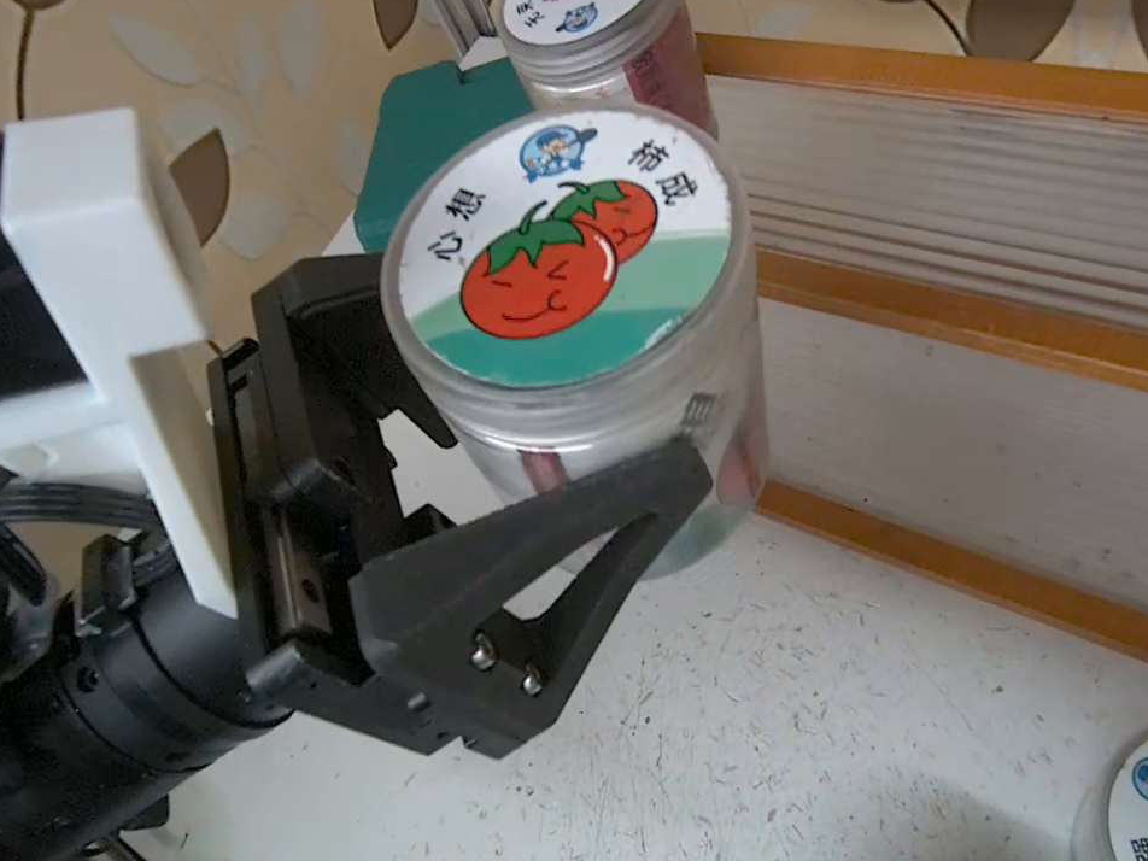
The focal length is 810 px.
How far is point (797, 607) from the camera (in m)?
0.46
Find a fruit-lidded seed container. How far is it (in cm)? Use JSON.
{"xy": [574, 323], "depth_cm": 17.0}
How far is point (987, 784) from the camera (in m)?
0.40
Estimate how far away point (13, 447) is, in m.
0.15
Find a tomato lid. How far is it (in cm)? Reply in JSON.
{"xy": [566, 233], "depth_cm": 18.3}
